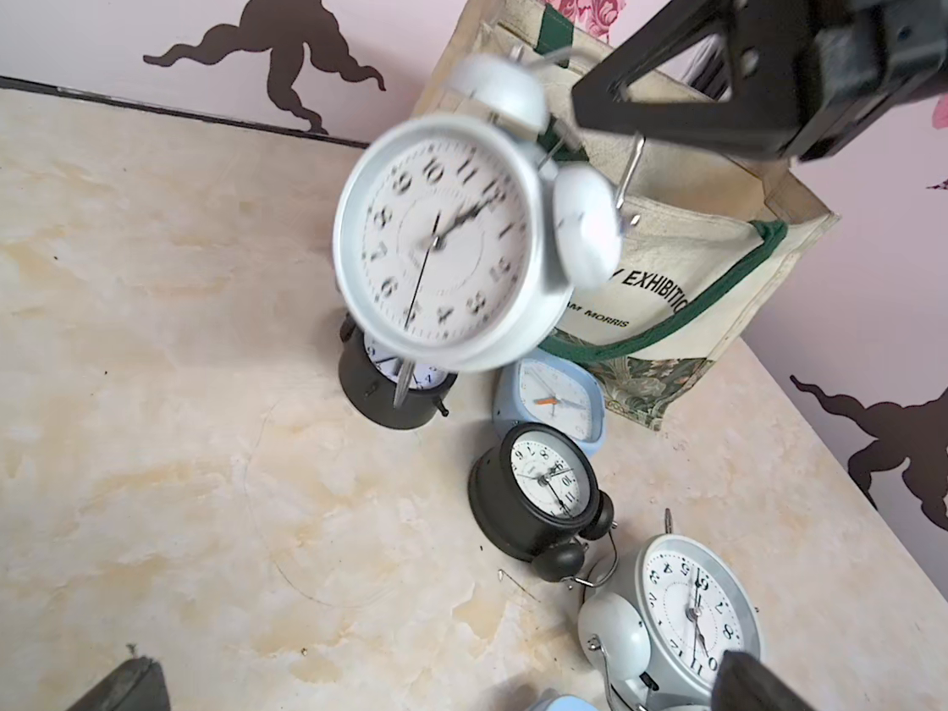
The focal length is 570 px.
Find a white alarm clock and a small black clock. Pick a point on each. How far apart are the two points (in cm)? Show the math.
White alarm clock: at (460, 269), depth ≈ 25.6 cm
Small black clock: at (538, 502), depth ≈ 40.0 cm
Gap across the image ≈ 14.4 cm
Depth gap = 40.0 - 25.6 = 14.4 cm
Straight-line distance = sqrt(gap across the image^2 + depth gap^2) = sqrt(14.4^2 + 14.4^2) = 20.4 cm
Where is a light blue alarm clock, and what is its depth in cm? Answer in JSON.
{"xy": [550, 393], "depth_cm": 48.7}
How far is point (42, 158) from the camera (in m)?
0.44
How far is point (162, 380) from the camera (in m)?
0.37
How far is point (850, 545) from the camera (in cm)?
58.9
